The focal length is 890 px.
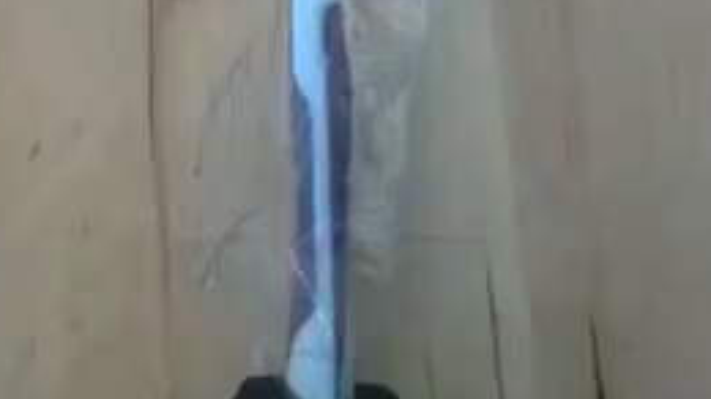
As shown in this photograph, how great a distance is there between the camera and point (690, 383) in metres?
0.103

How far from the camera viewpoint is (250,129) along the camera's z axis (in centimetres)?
10.2

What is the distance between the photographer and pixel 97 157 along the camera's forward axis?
99 millimetres

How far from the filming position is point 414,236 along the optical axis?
10.4 cm

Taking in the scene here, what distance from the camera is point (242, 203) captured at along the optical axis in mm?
101

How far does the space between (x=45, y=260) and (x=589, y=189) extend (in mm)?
62

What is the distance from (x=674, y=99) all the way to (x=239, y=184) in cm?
5.0

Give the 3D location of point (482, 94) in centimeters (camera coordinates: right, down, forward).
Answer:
(1.4, -1.2, 10.6)

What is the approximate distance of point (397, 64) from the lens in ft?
0.349

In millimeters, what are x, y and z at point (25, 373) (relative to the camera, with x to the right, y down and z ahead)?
(-37, 19, 95)

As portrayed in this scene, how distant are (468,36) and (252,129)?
27 mm

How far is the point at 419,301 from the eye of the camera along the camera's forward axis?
103mm

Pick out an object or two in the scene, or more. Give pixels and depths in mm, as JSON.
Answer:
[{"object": "wrapped toothbrush", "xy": [313, 124], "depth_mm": 104}]

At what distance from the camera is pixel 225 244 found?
100mm
